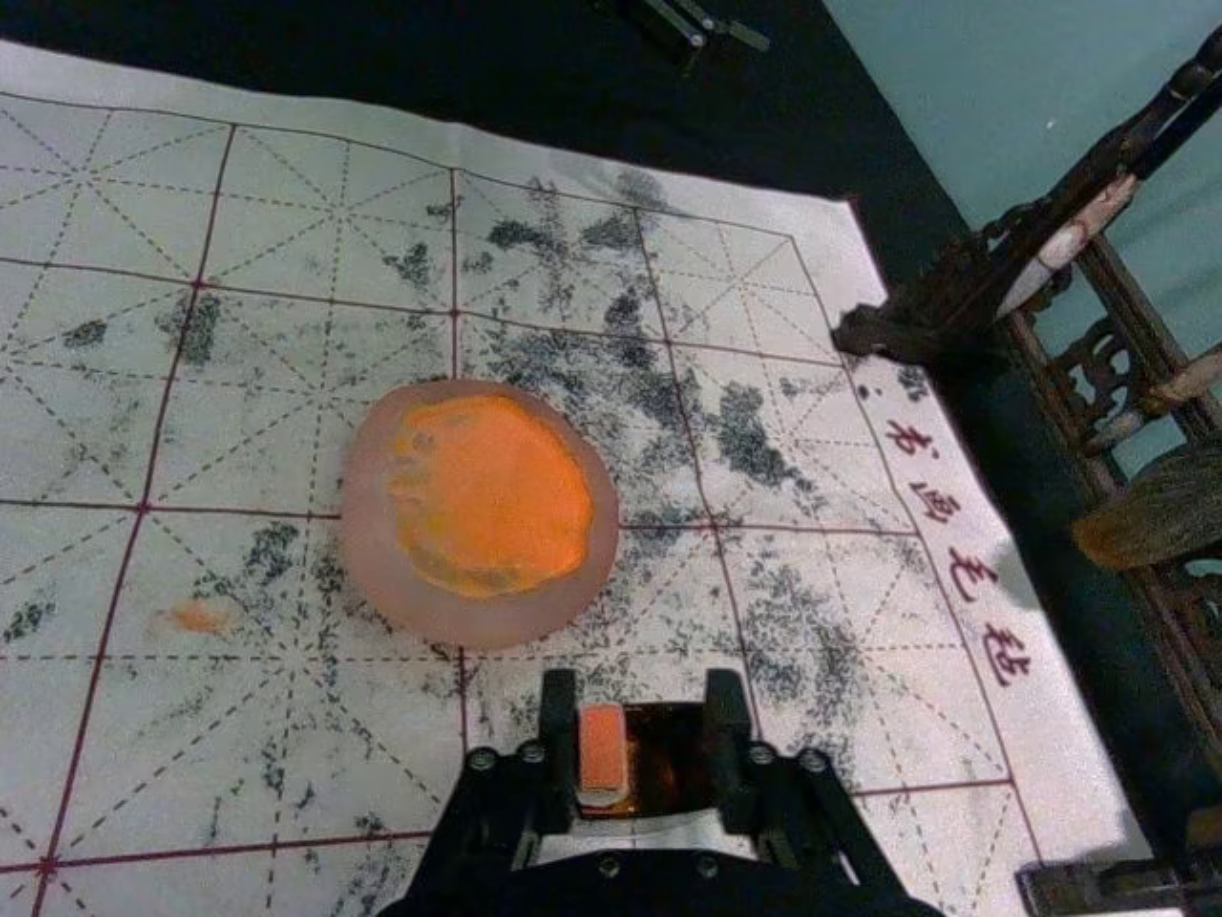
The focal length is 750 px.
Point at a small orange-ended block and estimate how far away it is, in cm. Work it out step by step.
Pixel: (606, 751)
Edges: (604, 703), (604, 793)
Size in the image = 793 - 703 = 90 px
Physical size ≈ 1.6 cm
Depth = focal length × physical size / size in the image = 750 × 1.6 / 90 = 13.3 cm
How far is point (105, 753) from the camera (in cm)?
19.4
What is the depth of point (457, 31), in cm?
45.1
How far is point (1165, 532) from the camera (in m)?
0.241
